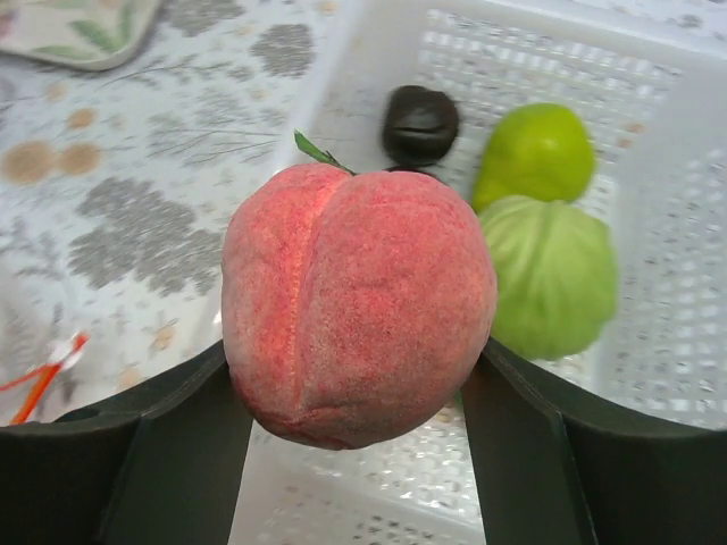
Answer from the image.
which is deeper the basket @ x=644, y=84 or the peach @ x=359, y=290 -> Of the two, the basket @ x=644, y=84 and the peach @ x=359, y=290, the farther is the basket.
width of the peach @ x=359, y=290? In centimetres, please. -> The estimated width of the peach @ x=359, y=290 is 6.7 centimetres.
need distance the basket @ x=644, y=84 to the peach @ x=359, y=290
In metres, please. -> The Euclidean distance from the basket @ x=644, y=84 to the peach @ x=359, y=290 measures 0.291 metres.
